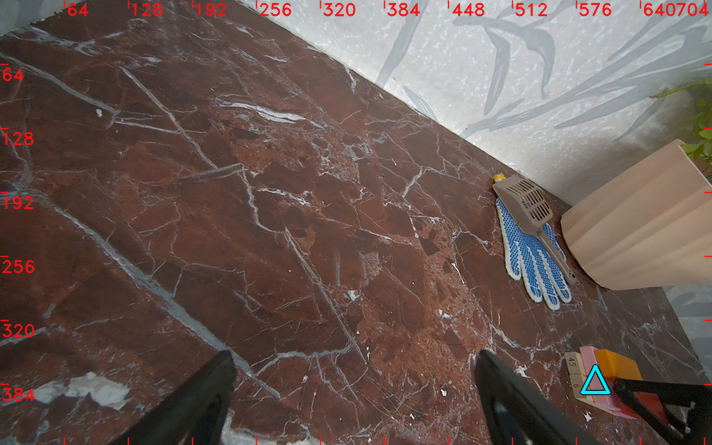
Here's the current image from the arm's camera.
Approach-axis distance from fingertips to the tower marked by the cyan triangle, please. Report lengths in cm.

12.6

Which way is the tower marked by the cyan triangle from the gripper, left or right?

right

